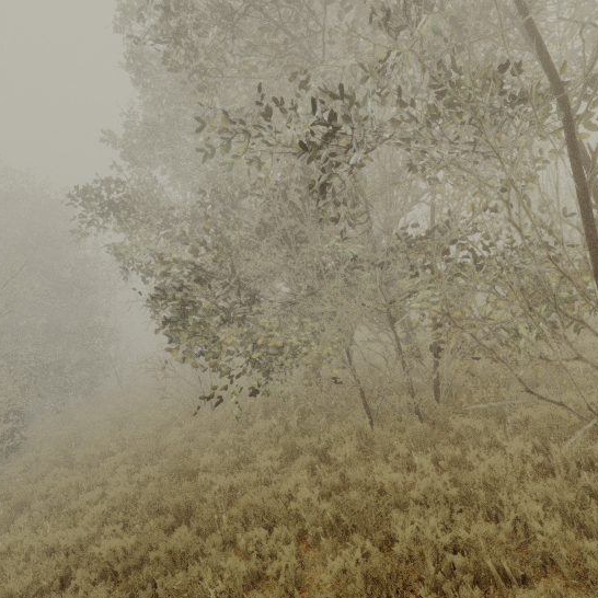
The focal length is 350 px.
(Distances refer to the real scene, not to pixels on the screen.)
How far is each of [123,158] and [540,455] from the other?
12.6 metres

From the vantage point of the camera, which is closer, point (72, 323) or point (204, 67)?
point (204, 67)

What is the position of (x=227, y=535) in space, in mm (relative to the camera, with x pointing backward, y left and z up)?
(-5711, 1158, -3825)

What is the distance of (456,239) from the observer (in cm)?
608

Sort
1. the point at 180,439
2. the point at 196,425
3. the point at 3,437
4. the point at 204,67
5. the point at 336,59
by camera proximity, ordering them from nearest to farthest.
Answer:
the point at 204,67 → the point at 336,59 → the point at 180,439 → the point at 196,425 → the point at 3,437

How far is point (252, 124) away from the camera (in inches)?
179

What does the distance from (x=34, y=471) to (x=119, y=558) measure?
8.86 m

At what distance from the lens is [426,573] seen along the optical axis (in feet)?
12.5

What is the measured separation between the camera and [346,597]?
3.91 m

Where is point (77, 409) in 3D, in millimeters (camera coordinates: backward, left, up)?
(-22015, 13755, -6838)

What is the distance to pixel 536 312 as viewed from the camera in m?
3.88

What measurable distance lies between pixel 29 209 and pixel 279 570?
86.9ft

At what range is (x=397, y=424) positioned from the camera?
7.41 m

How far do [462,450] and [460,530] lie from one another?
239 centimetres

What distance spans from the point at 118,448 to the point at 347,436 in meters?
8.58

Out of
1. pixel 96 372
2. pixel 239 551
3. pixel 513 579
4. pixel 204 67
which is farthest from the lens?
pixel 96 372

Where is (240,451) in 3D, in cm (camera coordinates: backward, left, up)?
(-847, 140, -368)

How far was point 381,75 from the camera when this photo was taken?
4595 mm

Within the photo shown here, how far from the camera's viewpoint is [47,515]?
7975 millimetres

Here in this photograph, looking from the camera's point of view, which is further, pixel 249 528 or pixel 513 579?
pixel 249 528

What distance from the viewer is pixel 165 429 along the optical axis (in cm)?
1252

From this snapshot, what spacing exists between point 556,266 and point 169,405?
14786 mm

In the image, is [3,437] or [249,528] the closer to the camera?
[249,528]
